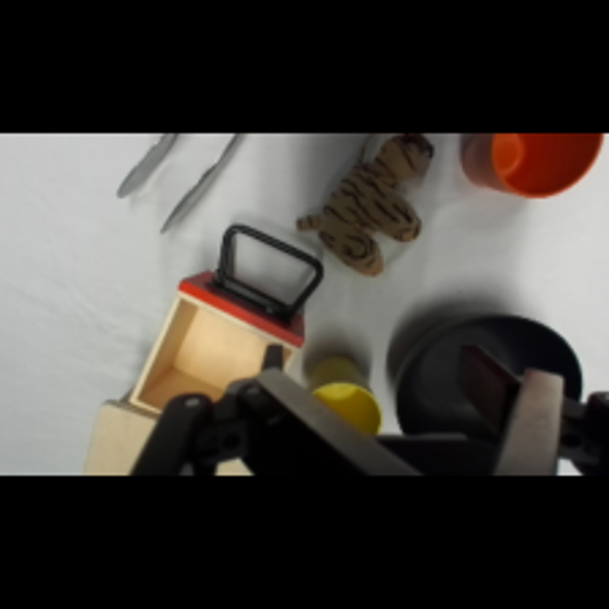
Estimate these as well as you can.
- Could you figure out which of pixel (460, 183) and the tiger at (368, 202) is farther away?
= pixel (460, 183)
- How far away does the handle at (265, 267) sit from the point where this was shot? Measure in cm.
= 35.8
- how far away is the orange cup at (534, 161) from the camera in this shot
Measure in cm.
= 30.4
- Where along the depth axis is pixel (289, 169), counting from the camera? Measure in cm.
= 33.0
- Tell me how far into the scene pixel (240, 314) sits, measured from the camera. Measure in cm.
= 28.4
